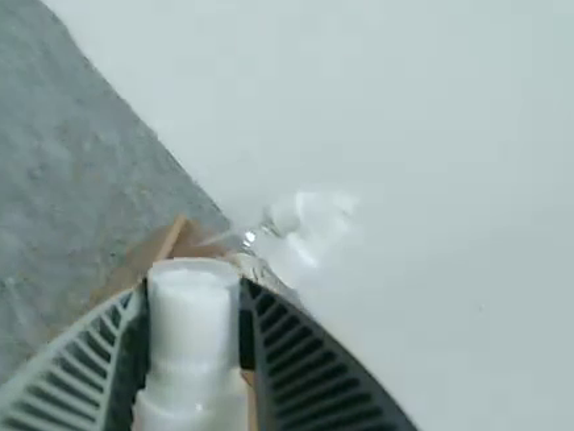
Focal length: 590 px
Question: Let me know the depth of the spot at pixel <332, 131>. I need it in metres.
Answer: 0.491m

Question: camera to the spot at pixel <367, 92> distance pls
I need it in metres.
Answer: 0.474m

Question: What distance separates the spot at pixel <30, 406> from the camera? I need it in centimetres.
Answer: 8.9cm

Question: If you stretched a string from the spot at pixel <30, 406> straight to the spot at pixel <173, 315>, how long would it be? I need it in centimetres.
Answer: 4.0cm

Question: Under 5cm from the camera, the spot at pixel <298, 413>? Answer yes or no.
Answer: No

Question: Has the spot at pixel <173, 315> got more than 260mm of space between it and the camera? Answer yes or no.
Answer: No

